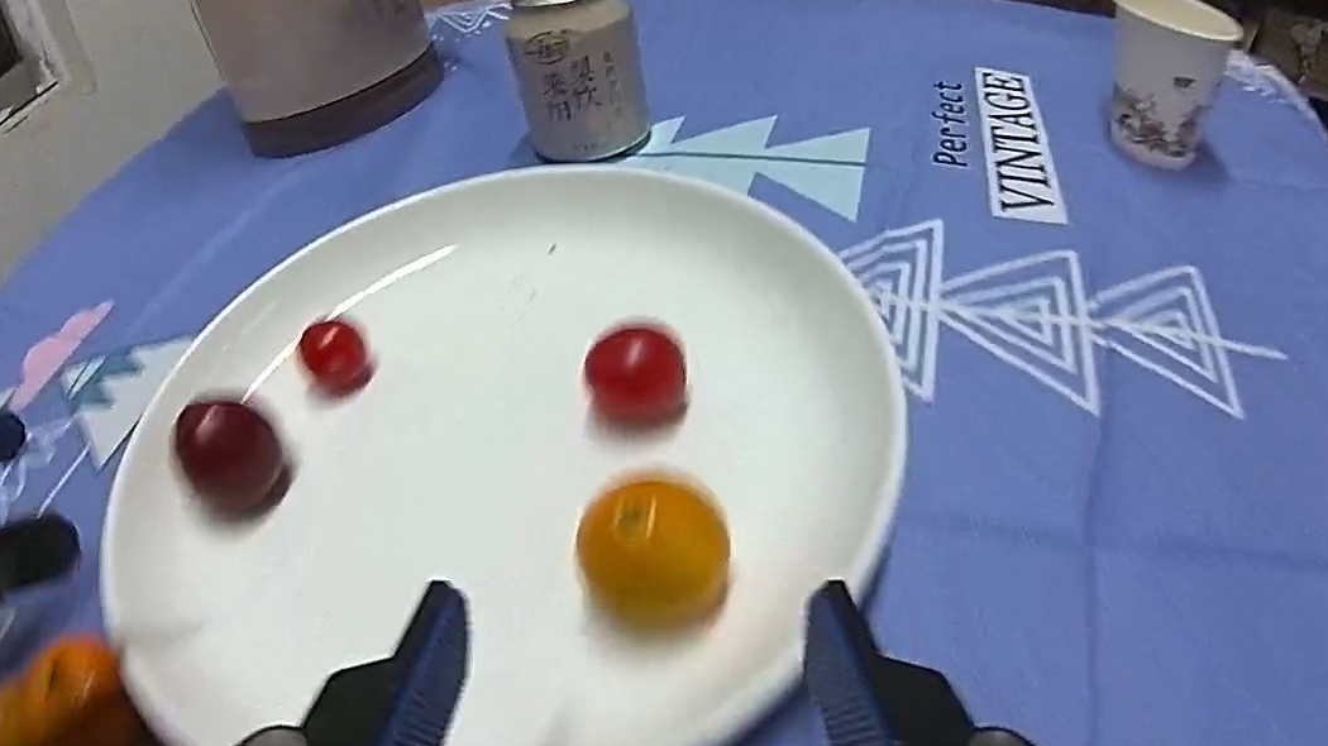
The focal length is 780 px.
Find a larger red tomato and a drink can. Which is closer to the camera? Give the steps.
Larger red tomato: at (635, 373), depth ~ 22.9 cm
Drink can: at (578, 70), depth ~ 34.9 cm
Comparison: 22.9 < 34.9
Answer: larger red tomato
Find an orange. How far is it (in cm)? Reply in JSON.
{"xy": [654, 550], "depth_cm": 17.5}
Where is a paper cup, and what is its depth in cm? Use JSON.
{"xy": [1166, 76], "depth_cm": 29.1}
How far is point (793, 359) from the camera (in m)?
0.246
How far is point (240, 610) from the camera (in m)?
0.215
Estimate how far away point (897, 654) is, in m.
0.188
